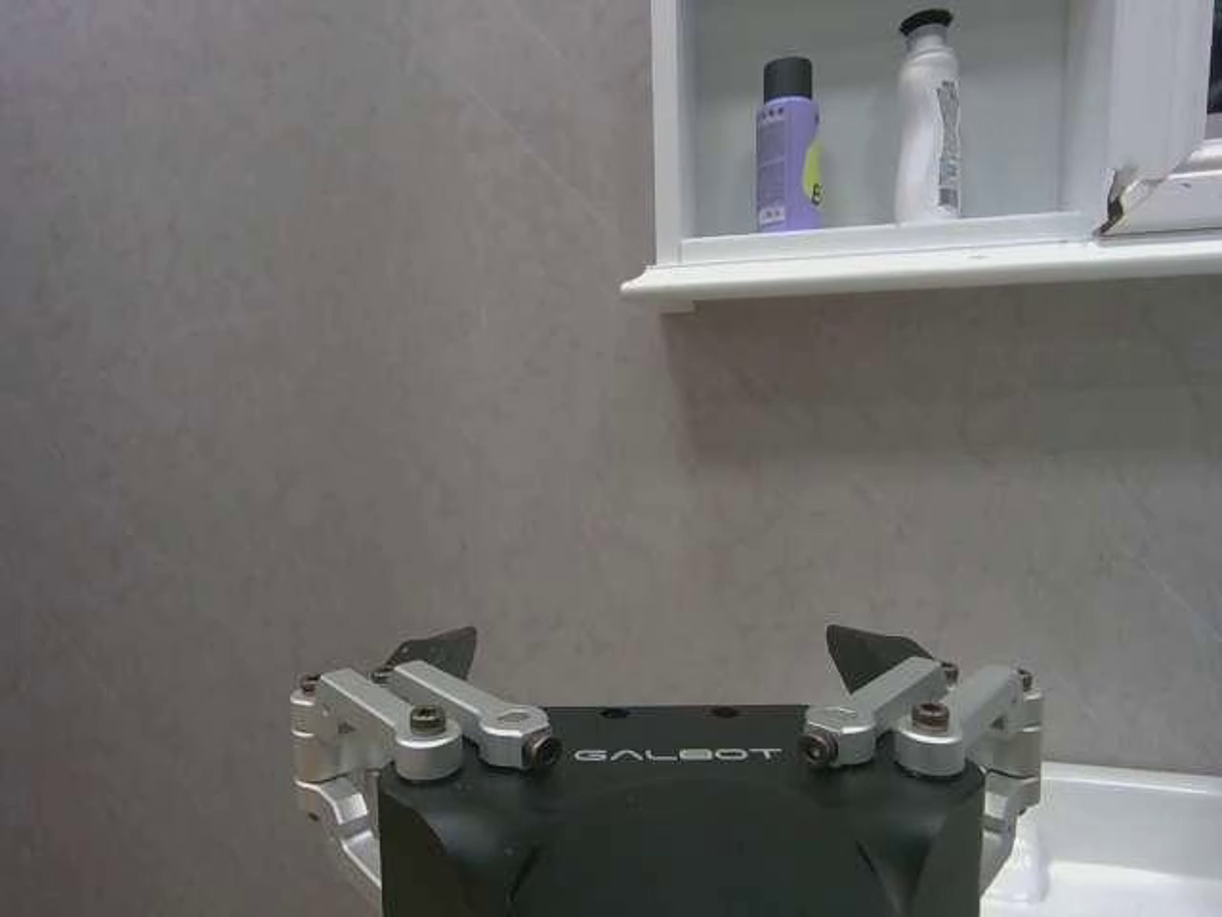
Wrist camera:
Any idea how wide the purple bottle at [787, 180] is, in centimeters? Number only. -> 3.5
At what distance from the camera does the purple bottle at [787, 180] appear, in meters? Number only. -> 0.452
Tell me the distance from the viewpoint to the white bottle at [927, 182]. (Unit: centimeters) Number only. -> 43.5
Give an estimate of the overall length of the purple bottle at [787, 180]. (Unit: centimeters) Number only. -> 10.0
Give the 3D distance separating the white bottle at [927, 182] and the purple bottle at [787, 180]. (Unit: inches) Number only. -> 3.1
